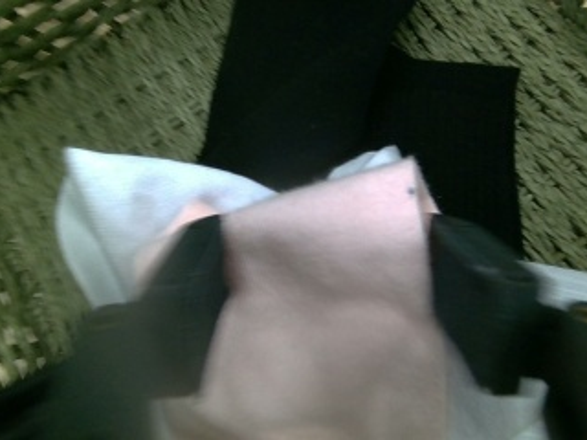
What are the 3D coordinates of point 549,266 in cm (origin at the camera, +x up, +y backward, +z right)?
(-1.6, -13.4, 8.6)

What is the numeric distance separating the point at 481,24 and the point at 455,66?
0.105ft

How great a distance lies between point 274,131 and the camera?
0.137 m

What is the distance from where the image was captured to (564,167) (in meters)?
0.151

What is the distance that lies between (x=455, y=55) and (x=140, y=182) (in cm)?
13.5

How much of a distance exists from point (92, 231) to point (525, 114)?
0.561 ft

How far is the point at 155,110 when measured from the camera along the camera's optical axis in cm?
17.2

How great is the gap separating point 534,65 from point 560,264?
0.081 metres

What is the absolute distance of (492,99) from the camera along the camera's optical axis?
5.92 inches

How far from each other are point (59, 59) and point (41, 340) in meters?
0.122

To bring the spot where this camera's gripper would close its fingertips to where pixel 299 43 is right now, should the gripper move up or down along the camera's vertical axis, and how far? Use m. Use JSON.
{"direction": "up", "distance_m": 0.078}

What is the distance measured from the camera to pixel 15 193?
0.559 ft

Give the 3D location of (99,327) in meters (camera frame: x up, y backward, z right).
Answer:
(-0.018, -0.066, -0.033)

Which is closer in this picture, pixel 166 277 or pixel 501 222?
pixel 166 277

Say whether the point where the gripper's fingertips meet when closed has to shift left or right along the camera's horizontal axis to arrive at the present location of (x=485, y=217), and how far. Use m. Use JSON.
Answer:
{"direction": "right", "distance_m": 0.062}

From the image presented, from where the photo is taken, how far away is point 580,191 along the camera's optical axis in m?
0.149

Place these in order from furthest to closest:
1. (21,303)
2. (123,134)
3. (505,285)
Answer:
(123,134), (21,303), (505,285)

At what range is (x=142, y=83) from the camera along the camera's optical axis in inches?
6.94

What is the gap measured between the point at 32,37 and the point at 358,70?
135 millimetres

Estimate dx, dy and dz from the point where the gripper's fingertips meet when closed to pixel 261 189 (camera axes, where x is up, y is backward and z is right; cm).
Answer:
(1.9, -2.0, -1.8)

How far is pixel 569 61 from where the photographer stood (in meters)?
0.160

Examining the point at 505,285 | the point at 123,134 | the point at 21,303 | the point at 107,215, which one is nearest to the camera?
the point at 505,285

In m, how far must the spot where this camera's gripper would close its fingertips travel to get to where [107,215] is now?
0.070

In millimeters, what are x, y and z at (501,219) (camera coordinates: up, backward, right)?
(0, -145, 76)

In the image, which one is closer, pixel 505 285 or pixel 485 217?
pixel 505 285

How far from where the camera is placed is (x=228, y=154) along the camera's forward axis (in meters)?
0.140
